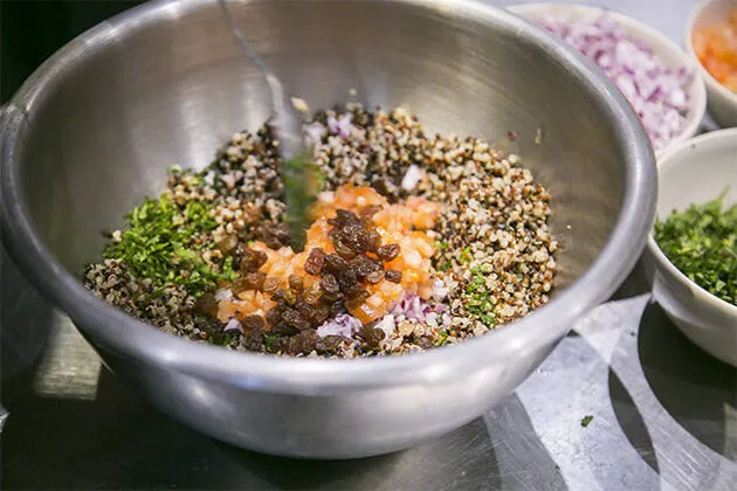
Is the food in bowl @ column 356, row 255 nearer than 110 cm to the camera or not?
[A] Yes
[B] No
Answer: A
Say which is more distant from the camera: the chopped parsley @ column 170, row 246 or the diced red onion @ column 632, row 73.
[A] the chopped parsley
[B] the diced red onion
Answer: B
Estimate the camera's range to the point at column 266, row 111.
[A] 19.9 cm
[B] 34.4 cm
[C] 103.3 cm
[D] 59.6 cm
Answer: D
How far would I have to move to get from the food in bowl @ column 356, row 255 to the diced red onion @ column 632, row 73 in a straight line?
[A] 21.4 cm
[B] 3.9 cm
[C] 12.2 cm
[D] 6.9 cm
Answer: A
